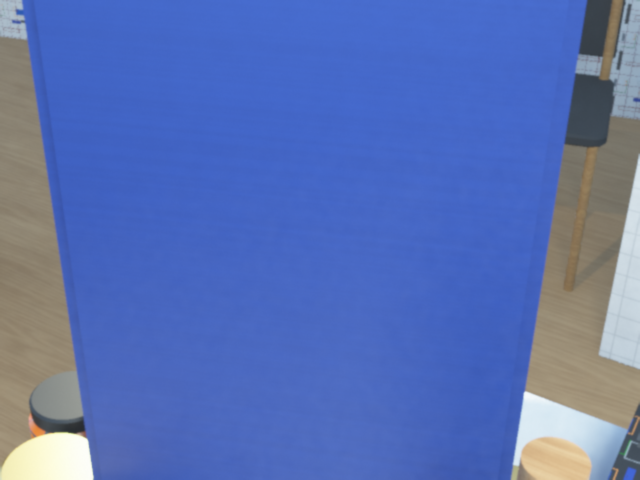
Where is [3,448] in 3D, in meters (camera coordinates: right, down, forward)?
(-0.681, 0.449, 2.128)

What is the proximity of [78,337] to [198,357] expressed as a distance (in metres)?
0.075

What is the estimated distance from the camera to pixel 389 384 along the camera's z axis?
565mm

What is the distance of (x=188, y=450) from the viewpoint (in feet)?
2.039

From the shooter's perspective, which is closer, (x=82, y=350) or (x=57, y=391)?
(x=82, y=350)

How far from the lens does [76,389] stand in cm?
75.0

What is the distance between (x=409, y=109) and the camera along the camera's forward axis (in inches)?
18.72

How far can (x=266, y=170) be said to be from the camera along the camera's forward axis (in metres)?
0.507

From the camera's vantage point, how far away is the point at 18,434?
2165mm

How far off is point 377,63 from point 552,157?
9.7 cm

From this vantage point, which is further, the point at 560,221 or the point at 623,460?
the point at 560,221

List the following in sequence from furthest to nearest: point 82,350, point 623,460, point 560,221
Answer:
point 560,221
point 623,460
point 82,350

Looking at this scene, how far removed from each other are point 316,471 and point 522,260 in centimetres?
19.9

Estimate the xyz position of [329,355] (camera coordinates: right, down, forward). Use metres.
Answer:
(0.005, 0.066, 0.562)

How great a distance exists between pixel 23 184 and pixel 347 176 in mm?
2804

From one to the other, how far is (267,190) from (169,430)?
18.9 centimetres

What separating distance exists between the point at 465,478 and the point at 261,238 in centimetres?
19.7

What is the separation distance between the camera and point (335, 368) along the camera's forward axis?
1.858ft

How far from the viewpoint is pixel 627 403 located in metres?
2.279

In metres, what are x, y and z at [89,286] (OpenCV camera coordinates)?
(-0.132, 0.027, 0.567)

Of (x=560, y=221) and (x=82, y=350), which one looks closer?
(x=82, y=350)

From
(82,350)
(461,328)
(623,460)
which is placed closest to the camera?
(461,328)

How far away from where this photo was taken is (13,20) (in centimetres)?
420.0
